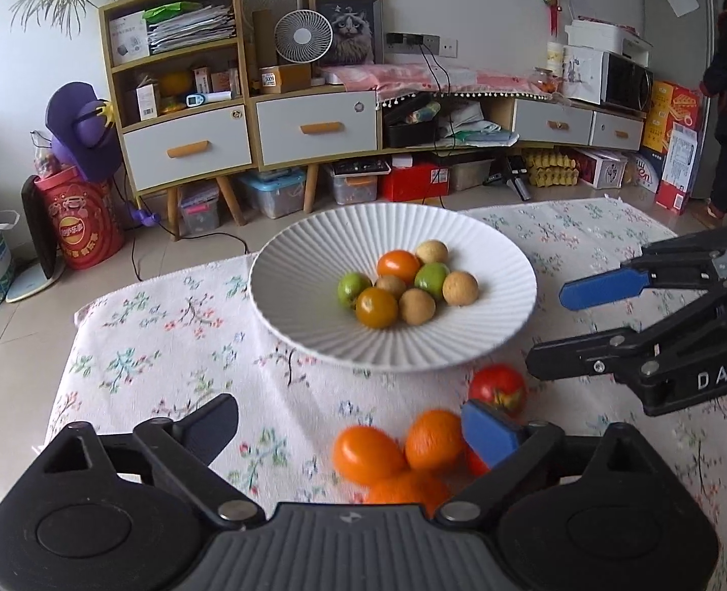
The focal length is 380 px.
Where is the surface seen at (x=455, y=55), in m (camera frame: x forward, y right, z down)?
(1.270, 0.377, -0.970)

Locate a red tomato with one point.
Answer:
(497, 386)

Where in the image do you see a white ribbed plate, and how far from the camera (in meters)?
(306, 250), 0.312 meters

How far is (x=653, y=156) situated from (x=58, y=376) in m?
2.572

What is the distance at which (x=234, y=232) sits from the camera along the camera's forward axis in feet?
3.661

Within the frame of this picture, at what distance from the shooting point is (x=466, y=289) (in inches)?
10.19

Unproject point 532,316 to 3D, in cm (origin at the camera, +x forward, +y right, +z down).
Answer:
(28.0, 13.5, 1.6)

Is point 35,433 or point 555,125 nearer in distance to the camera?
point 35,433

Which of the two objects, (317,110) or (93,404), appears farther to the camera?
(317,110)

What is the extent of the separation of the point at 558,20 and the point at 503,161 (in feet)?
2.827

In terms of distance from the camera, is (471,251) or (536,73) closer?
(471,251)

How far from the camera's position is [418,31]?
1.178m

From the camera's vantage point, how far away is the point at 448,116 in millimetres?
1176

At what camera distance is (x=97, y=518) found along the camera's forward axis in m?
0.045

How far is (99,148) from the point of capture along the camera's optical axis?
2.832 ft

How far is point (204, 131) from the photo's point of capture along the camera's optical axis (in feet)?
3.004

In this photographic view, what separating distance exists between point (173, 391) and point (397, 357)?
0.154 meters

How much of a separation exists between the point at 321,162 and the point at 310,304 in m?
0.939

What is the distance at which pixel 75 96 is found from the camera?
2.519 feet
